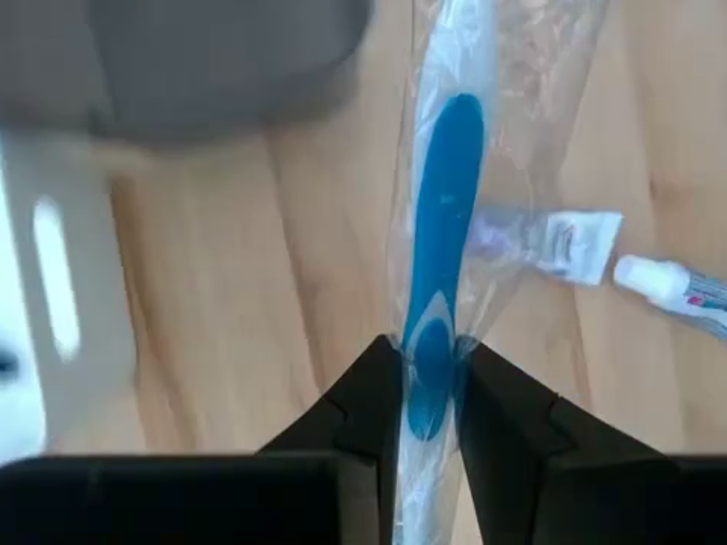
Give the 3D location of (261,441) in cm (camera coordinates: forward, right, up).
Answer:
(25.1, -5.2, -8.6)

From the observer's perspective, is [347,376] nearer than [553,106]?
Yes

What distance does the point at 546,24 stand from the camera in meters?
0.24

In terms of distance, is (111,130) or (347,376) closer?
(347,376)

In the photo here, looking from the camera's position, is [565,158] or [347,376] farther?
[565,158]

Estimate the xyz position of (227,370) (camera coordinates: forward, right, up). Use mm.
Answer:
(249, -68, -49)

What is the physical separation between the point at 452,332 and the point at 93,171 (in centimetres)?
21.1

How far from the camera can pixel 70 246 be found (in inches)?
7.76

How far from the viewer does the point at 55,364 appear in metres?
0.18

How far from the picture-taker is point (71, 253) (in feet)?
0.65

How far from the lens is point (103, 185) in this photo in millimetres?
242

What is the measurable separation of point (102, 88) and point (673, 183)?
0.28m

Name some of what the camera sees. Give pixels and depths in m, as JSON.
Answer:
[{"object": "toothpaste tube", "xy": [712, 292], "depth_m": 0.225}]

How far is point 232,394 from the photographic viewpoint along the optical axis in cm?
24.9

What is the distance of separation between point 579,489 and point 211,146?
0.762ft

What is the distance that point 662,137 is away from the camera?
0.784 feet

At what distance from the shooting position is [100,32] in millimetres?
238
